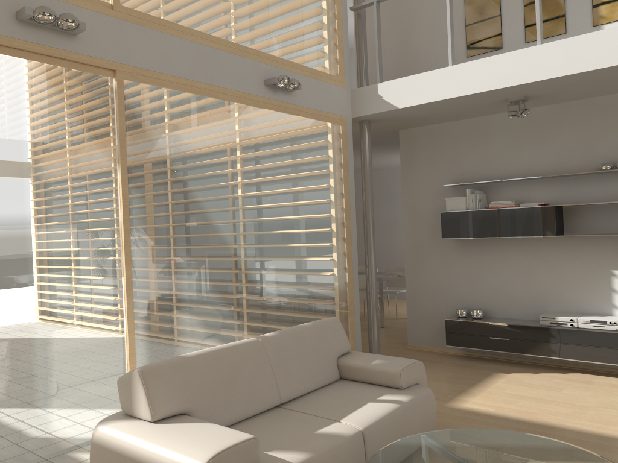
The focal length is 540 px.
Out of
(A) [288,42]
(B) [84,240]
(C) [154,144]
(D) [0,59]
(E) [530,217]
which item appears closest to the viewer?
(D) [0,59]

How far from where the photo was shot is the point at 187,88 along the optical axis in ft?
13.3

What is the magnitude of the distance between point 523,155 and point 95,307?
4.48m

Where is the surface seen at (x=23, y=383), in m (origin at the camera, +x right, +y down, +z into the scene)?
(-1.65, 0.88, 3.09)

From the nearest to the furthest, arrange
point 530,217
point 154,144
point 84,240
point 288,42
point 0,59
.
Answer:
point 0,59 < point 84,240 < point 154,144 < point 288,42 < point 530,217

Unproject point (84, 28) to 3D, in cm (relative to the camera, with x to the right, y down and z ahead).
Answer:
(-138, -124, 328)

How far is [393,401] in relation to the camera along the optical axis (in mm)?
3356

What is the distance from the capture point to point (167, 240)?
386cm

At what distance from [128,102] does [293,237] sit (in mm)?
1931

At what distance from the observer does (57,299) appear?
10.7ft

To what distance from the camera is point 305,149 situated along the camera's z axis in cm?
512

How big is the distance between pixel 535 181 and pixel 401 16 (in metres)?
2.62

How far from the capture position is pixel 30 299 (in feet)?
10.3

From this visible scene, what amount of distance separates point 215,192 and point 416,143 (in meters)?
3.13

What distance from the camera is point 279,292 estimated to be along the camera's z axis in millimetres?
4767

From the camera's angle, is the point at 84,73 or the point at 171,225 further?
the point at 171,225

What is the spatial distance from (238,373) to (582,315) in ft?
12.5

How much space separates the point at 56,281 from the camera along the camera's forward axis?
10.7ft

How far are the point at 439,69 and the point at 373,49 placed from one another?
1932 millimetres

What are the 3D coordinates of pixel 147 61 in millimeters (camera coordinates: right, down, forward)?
(-1138, -1202, 3774)

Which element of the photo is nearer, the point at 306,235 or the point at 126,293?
the point at 126,293

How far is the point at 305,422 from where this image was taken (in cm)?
305
